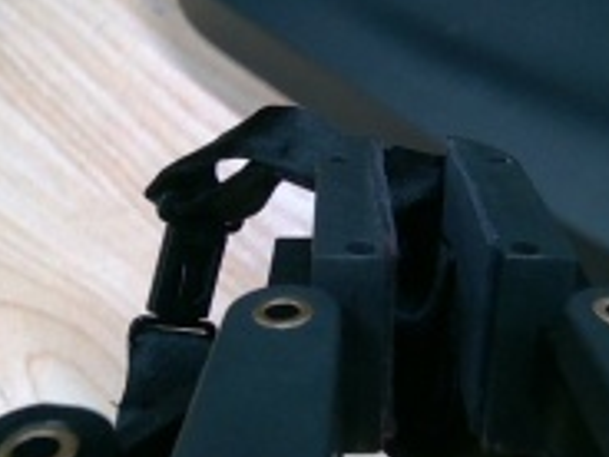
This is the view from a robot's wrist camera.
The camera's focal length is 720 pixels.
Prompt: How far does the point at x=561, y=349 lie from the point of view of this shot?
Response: about 7.3 centimetres

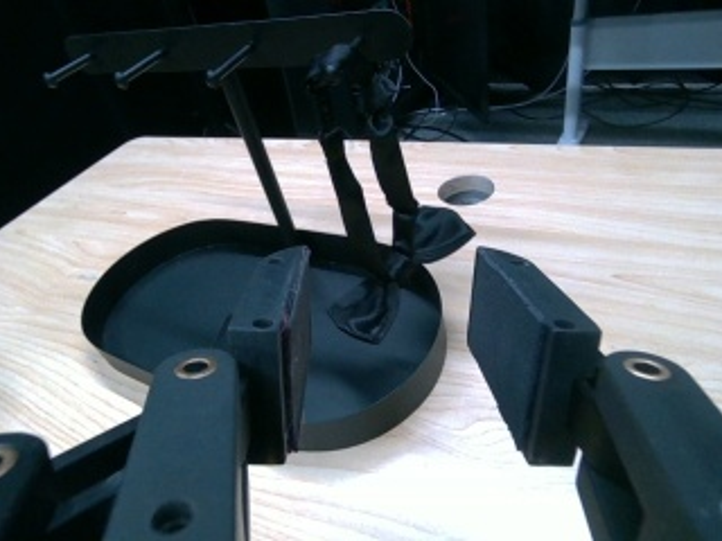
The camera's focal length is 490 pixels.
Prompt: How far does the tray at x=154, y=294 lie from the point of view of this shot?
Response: about 41.9 centimetres

